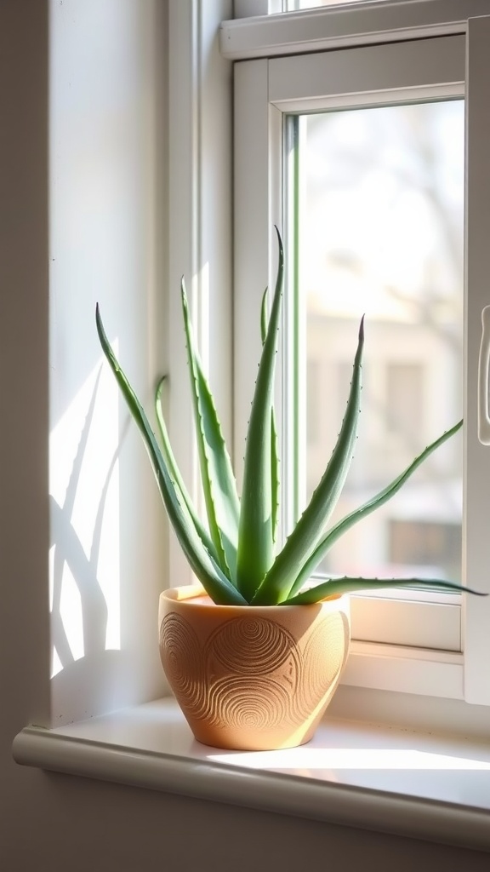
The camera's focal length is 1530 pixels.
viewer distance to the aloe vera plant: 1.28 meters
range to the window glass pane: 1.38 meters
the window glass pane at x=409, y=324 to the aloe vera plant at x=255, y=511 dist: 0.24 meters
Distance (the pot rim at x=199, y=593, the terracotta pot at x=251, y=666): 0.14 meters
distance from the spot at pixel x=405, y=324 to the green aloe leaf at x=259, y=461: 0.21 meters
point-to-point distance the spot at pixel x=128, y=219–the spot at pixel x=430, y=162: 0.28 meters
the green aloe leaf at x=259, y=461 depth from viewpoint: 1.27 meters
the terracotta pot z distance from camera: 1.24 meters
